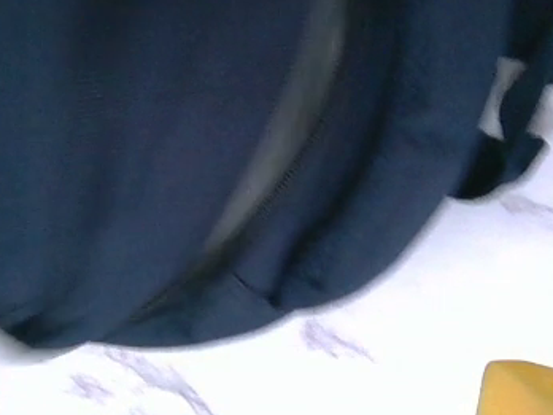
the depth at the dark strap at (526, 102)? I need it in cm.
19.4 centimeters
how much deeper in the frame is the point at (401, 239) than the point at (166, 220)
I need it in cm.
2.6 centimeters
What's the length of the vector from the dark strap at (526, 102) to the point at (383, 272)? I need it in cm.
7.0 centimeters
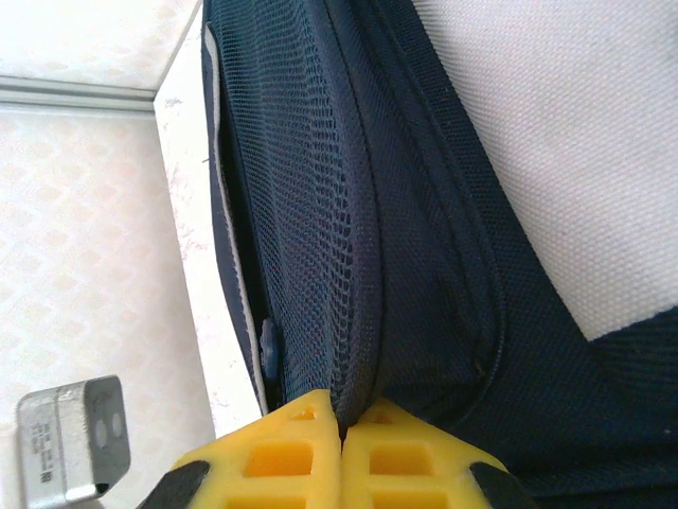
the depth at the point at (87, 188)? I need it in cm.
60.3 centimeters
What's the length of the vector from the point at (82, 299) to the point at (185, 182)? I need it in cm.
22.4 centimeters
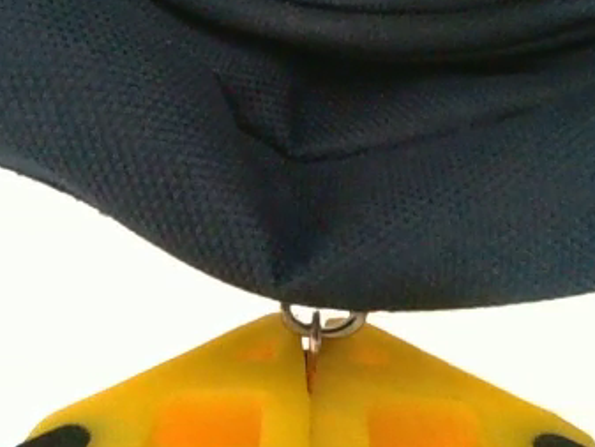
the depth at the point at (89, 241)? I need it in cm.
15.3 centimeters
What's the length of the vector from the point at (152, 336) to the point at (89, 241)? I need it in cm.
2.7 centimeters
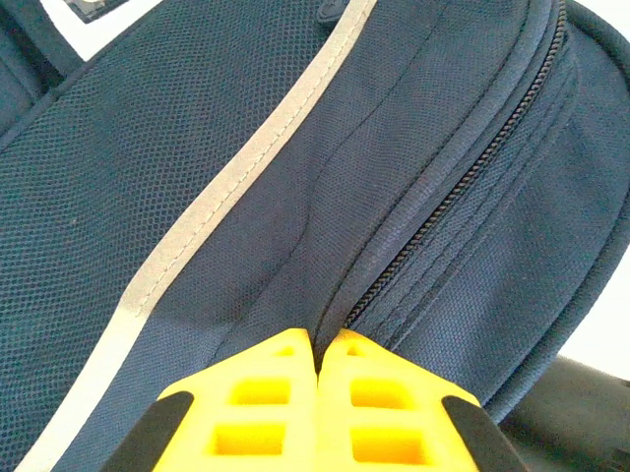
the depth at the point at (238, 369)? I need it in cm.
7.2 centimeters
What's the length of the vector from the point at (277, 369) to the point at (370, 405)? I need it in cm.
1.9 centimeters
